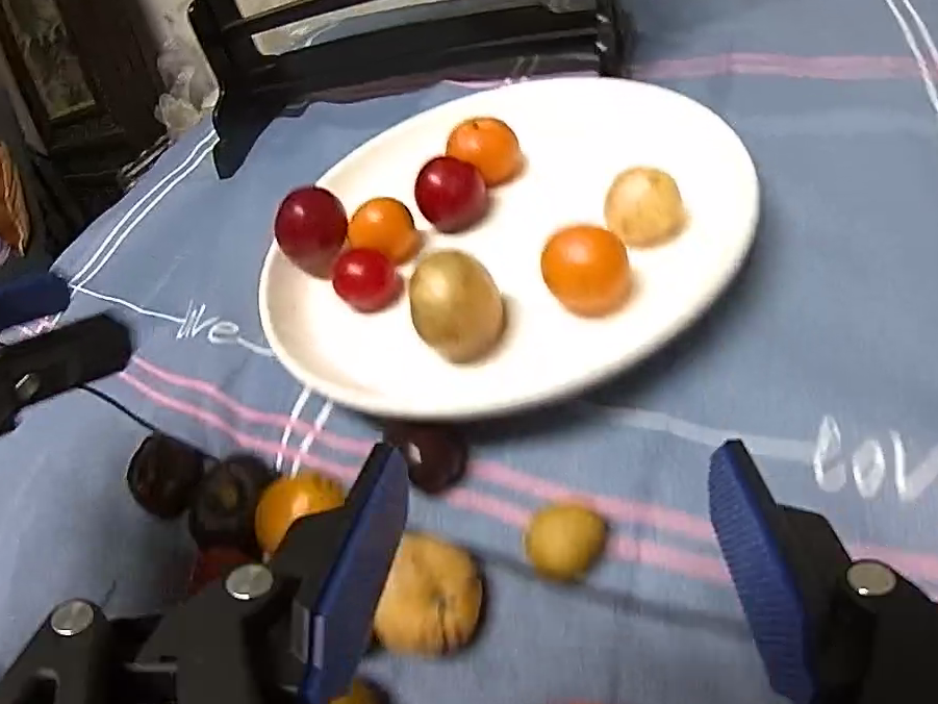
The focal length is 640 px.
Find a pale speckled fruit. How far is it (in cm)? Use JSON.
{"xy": [566, 536], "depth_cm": 20.0}
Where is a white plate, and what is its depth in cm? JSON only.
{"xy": [583, 132], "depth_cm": 37.9}
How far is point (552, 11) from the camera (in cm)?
44.1
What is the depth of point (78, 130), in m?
1.38
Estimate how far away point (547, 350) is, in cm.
27.6
